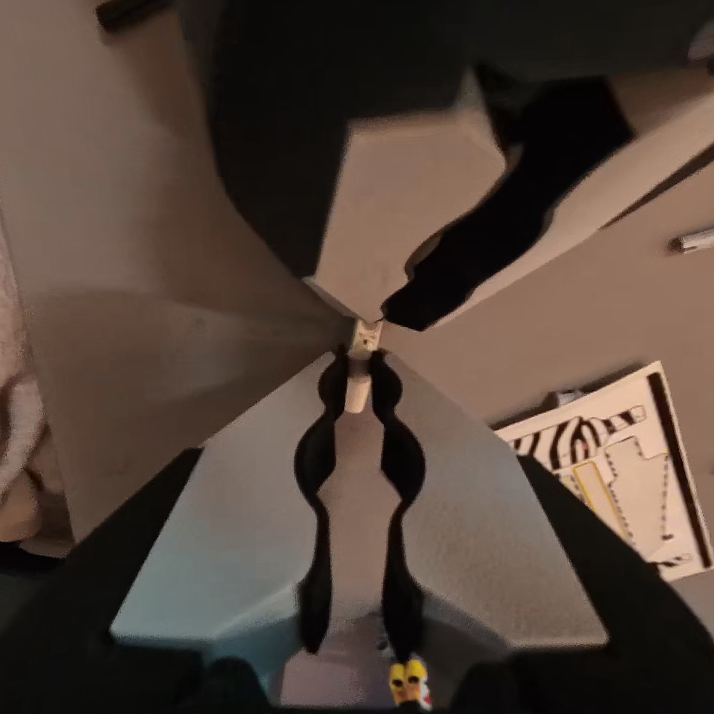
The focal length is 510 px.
**hey which is further back, the surface at <250, 711> or the surface at <38, 360>**
The surface at <38, 360>.

**From where the camera sits, does the surface at <449, 372> lie nearer than the surface at <636, 534>?**
Yes.

**Tell me the distance from the camera to the surface at <242, 254>.**
15.2 centimetres.

**Check: the surface at <86, 363> nearer than 33 centimetres to camera?**
Yes.

